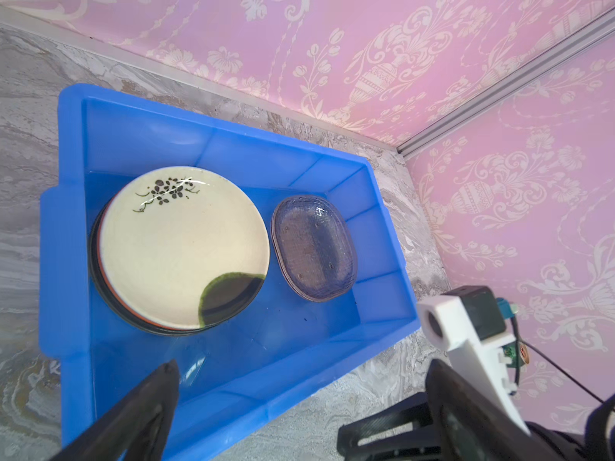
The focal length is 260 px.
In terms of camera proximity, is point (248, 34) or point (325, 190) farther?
point (325, 190)

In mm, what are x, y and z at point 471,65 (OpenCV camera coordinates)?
(346, -325, 546)

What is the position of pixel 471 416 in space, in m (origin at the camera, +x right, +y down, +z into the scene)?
(0.044, 0.047, 0.071)

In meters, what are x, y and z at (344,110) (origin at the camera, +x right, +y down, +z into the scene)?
(0.082, -0.248, 0.568)

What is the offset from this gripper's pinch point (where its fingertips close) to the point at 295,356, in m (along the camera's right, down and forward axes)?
(-0.012, 0.090, 0.215)

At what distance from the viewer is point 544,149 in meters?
0.59

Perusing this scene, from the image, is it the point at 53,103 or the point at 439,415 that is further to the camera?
the point at 53,103

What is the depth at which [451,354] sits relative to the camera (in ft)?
0.63

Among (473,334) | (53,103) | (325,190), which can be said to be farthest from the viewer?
(325,190)

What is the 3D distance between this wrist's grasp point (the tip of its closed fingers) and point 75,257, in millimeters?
144

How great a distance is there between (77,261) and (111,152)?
0.12m

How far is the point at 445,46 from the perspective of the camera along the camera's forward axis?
47.7 cm

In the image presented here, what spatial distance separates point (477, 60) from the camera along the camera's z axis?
1.765ft

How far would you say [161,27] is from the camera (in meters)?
0.32

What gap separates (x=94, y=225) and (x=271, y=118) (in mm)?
317

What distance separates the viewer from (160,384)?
8.4 centimetres

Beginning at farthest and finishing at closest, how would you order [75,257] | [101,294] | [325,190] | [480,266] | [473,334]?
[480,266] > [325,190] > [101,294] > [473,334] > [75,257]

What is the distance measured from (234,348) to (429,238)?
23.32 inches

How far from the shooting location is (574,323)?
1.872 ft

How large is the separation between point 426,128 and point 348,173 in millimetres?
474

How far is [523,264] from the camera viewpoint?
0.63 meters

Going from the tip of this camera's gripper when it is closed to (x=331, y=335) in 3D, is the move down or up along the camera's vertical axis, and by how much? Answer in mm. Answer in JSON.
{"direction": "down", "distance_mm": 89}

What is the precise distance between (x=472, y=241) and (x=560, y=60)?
0.41 meters

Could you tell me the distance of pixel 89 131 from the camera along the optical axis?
201 millimetres

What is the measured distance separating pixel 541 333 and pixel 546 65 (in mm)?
564

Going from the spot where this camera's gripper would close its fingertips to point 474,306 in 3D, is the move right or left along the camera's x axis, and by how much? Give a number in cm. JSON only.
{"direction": "right", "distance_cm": 11.7}

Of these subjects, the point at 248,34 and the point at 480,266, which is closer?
the point at 248,34
